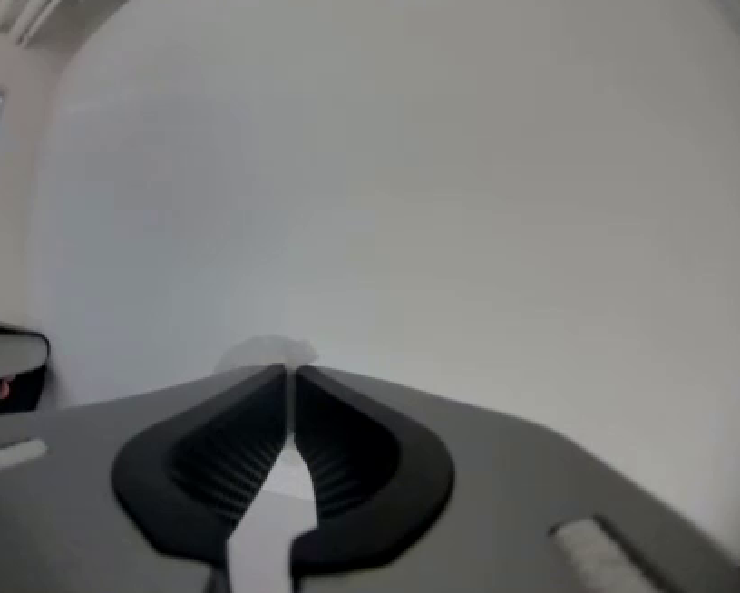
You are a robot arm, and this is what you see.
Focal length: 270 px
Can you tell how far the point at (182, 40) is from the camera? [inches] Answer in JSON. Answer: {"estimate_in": 16.8}
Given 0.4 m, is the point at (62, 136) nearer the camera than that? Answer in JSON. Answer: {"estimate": false}
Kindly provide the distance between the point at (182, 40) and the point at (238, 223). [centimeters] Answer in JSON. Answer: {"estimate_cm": 63.4}
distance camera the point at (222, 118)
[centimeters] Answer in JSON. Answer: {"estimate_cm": 43.4}
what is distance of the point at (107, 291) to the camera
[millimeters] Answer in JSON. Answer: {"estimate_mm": 530}
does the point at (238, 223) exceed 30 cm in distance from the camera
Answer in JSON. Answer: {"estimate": true}
